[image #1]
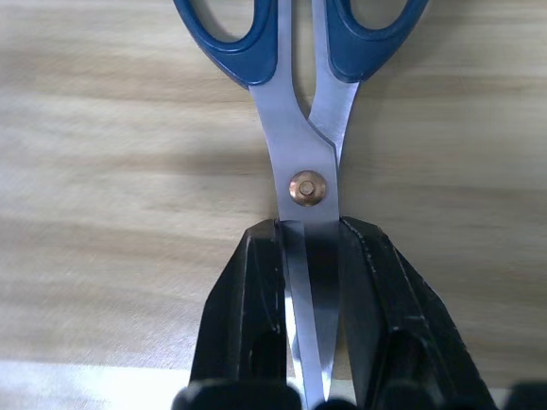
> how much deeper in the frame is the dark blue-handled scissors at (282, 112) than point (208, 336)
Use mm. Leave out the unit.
35
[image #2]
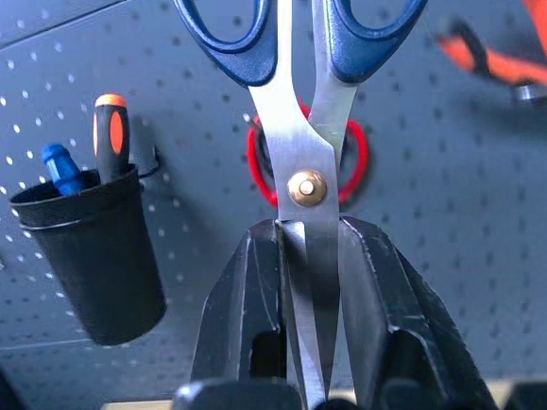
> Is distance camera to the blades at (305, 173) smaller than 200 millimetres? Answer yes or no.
Yes
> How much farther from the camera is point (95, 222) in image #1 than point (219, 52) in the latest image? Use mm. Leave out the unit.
29
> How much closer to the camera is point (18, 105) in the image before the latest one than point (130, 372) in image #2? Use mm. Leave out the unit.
315
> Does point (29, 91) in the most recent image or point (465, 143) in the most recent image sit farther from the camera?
point (29, 91) in the most recent image
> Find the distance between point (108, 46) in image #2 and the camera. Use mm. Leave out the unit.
284
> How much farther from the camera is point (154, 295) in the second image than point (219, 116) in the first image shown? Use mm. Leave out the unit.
179
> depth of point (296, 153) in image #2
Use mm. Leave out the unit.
93
